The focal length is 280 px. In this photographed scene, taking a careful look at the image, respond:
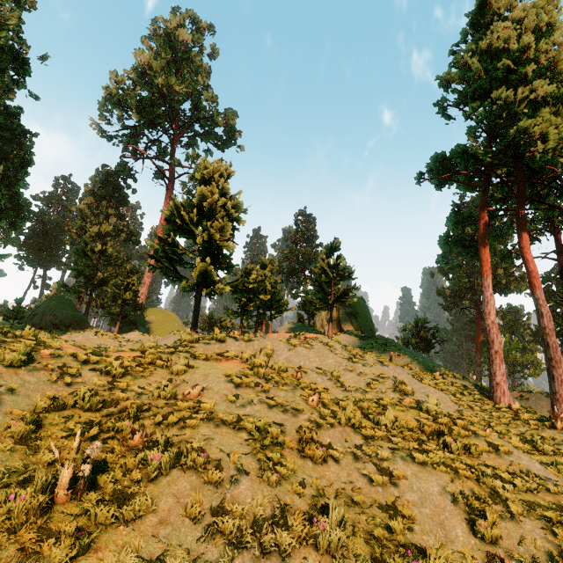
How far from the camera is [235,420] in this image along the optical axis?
577 centimetres

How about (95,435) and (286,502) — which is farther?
(95,435)

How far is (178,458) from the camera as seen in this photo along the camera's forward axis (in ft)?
14.8

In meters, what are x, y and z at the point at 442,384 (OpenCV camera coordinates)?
(8.17, 5.23, 14.24)

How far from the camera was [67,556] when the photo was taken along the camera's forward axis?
114 inches

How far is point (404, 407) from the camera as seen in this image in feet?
29.9

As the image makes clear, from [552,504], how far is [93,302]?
181 feet

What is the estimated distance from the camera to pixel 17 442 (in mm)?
4195

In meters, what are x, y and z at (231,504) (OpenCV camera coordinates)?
(-0.69, 3.09, 3.90)

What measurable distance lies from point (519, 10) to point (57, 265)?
77.8 m

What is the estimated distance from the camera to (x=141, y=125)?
42031mm

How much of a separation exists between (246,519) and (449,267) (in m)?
58.7

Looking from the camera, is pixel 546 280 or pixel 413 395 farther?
pixel 546 280

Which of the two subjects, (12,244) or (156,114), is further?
(12,244)

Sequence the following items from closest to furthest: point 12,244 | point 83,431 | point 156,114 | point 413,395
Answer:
point 83,431, point 413,395, point 156,114, point 12,244

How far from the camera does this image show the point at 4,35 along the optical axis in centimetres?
1747

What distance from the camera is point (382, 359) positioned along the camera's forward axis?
503 inches

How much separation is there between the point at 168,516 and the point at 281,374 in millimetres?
5412

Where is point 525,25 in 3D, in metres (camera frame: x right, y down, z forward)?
(12.89, -13.54, 14.87)

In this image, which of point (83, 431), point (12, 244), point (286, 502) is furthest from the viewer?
point (12, 244)

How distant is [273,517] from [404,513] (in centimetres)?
239

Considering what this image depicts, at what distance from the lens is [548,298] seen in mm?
54688

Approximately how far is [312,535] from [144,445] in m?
2.93
